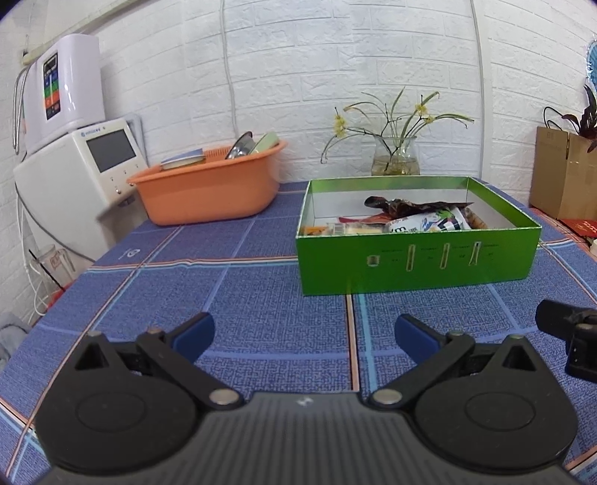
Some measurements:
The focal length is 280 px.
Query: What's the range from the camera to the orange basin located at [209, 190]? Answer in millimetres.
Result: 466 mm
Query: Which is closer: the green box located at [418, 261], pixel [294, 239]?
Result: the green box located at [418, 261]
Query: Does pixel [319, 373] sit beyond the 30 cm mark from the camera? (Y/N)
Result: N
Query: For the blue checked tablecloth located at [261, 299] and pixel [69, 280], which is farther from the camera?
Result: pixel [69, 280]
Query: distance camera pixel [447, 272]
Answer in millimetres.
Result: 264 mm
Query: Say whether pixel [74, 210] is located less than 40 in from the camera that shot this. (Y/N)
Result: Y
